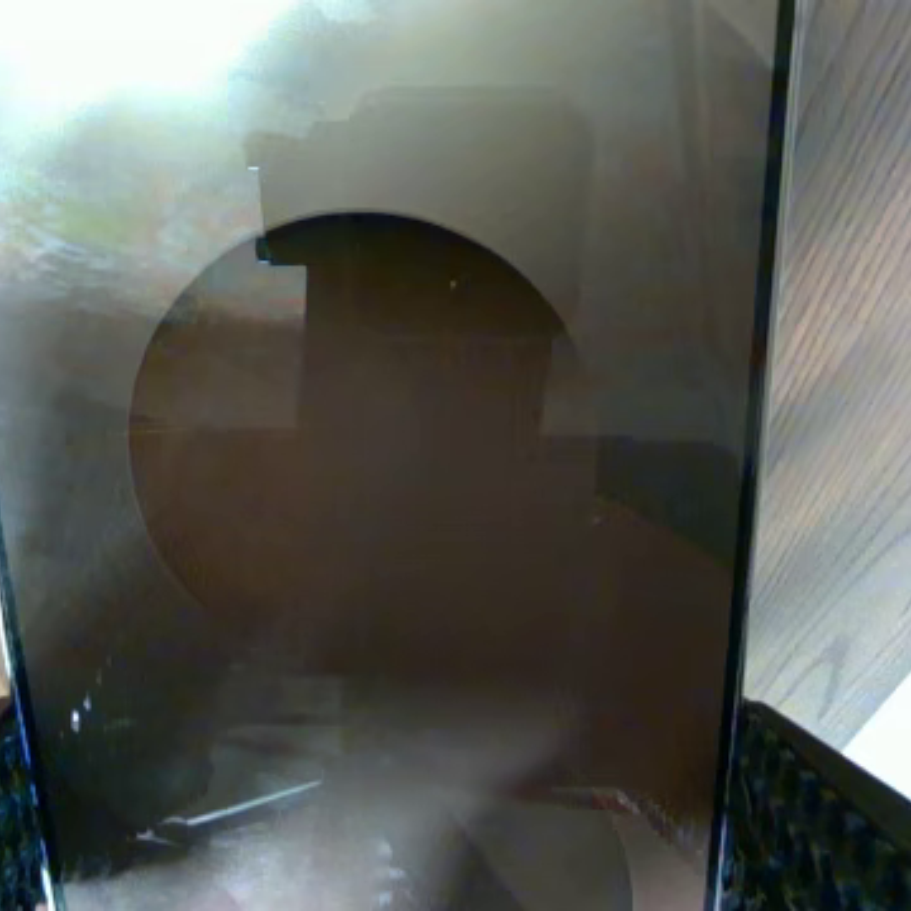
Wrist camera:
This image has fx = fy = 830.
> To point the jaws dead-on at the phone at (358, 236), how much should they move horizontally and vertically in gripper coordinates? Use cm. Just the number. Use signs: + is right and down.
(-0.3, -5.6)
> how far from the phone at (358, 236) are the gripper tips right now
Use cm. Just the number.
5.7
